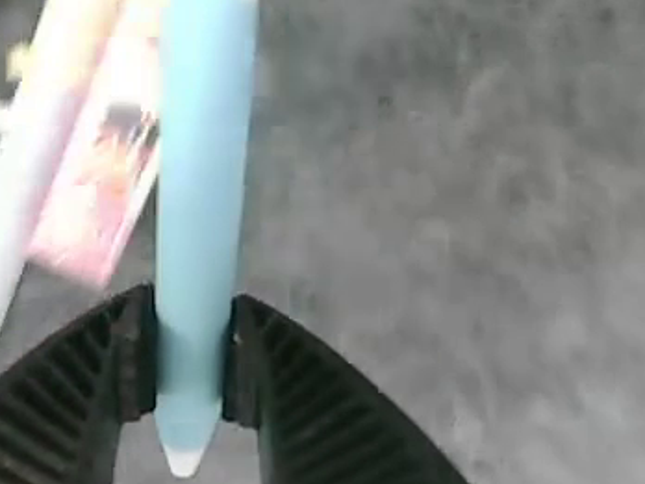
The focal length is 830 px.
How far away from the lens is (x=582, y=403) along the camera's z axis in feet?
0.63

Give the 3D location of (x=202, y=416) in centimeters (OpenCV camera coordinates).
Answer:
(-1.8, 2.7, 12.9)

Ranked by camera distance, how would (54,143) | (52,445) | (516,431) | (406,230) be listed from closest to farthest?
(52,445) < (54,143) < (406,230) < (516,431)

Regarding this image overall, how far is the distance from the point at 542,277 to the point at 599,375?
0.099ft

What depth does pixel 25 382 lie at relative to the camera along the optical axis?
104 millimetres

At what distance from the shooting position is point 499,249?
0.17 meters

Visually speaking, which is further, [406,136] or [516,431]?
[516,431]

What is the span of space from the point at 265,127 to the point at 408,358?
63mm

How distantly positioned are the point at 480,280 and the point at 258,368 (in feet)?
0.23

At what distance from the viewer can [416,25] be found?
0.14 m

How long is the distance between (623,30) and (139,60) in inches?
3.24

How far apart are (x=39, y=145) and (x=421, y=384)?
97 millimetres

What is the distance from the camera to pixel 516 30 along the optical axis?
5.73 inches

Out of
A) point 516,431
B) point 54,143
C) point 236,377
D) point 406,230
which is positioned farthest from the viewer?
point 516,431

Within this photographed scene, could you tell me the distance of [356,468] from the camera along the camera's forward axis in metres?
0.10

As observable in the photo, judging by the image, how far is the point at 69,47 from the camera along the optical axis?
0.13 m

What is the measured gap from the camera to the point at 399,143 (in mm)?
156

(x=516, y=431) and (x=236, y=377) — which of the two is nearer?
(x=236, y=377)

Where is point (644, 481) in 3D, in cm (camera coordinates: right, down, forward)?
(7.4, 5.5, 20.6)

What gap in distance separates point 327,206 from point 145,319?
0.05m

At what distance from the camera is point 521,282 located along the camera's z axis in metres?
0.17

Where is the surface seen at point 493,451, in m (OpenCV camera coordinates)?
(0.039, 0.048, 0.200)
